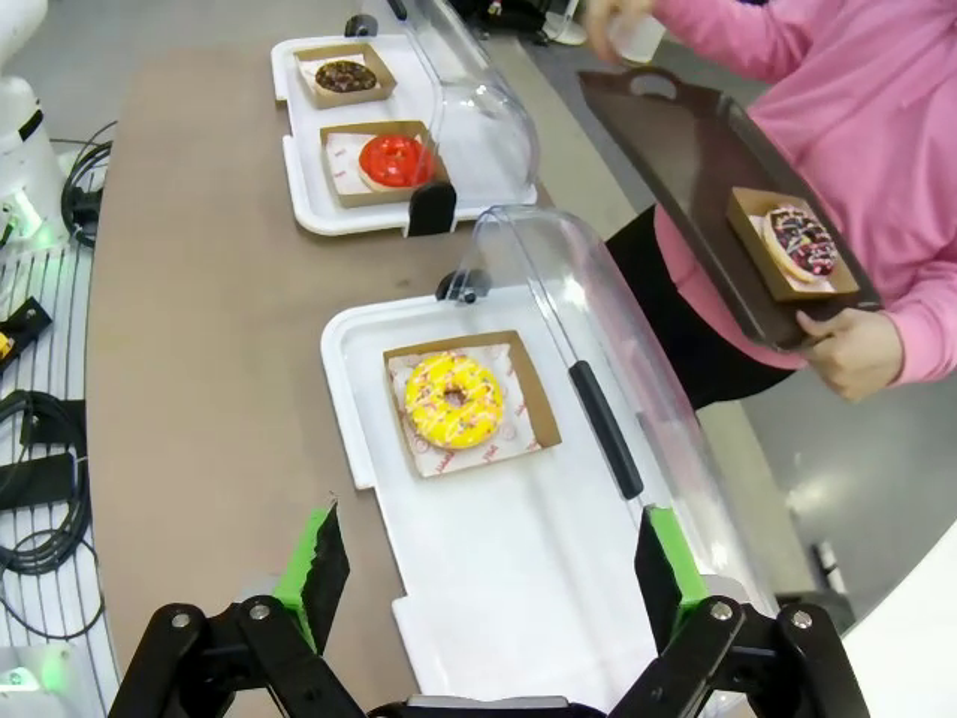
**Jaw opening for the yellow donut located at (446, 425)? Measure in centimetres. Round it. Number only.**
9

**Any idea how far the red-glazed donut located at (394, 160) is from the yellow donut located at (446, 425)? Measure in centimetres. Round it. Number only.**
35

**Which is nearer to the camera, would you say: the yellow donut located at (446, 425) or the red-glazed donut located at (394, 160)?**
yellow donut

